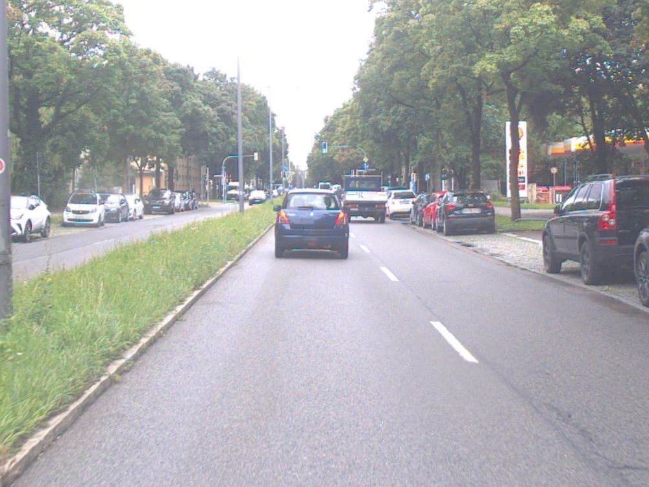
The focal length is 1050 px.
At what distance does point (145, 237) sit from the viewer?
69.0 feet

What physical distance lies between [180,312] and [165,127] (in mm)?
62684

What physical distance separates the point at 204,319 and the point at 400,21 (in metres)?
34.2

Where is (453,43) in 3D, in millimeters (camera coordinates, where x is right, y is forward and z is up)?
(4939, 39669, 7266)

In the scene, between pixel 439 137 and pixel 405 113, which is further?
pixel 405 113

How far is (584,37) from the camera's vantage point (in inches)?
1474

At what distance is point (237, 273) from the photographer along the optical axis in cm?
1912

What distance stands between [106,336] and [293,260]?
14.3 m

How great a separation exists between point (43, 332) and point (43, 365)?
78 cm

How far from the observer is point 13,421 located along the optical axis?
5866 millimetres

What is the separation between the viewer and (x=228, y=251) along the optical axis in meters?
20.7

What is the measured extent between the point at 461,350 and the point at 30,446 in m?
5.28

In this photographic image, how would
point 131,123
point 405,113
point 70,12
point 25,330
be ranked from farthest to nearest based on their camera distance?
point 131,123 → point 405,113 → point 70,12 → point 25,330

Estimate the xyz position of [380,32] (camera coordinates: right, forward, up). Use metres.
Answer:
(2.58, 47.96, 9.30)

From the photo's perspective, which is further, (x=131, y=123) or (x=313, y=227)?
(x=131, y=123)

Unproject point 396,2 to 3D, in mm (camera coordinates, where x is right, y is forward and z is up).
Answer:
(3362, 48496, 10756)

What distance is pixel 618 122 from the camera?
53186mm

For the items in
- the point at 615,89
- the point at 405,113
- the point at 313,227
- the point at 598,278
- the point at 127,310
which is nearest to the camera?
the point at 127,310

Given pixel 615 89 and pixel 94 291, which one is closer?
pixel 94 291

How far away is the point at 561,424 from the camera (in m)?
7.03

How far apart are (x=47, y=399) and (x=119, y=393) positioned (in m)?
1.31

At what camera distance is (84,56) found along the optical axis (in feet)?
153

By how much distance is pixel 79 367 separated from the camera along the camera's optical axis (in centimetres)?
748
